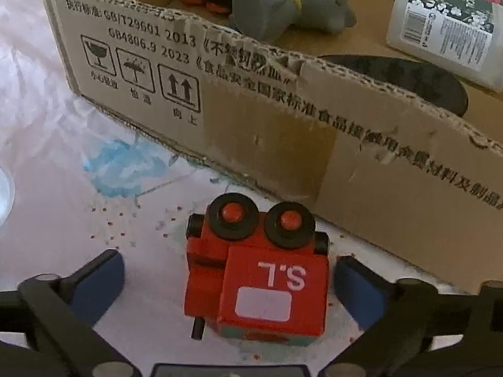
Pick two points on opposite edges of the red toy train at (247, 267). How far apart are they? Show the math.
True span: about 4.6 cm
Edge pixels: (188, 264), (328, 272)
Span in the image = sqrt((328 - 188)^2 + (272 - 264)^2) = 140 px
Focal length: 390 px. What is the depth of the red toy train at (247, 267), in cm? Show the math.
Distance from the camera = focal length * true span / span in the image = 390 * 4.6 / 140 = 12.8 cm
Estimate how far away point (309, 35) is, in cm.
22.9
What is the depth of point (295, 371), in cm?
5.7
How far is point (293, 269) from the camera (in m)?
0.119
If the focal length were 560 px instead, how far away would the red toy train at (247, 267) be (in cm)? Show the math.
Distance from the camera = focal length * true span / span in the image = 560 * 4.6 / 140 = 18.4 cm
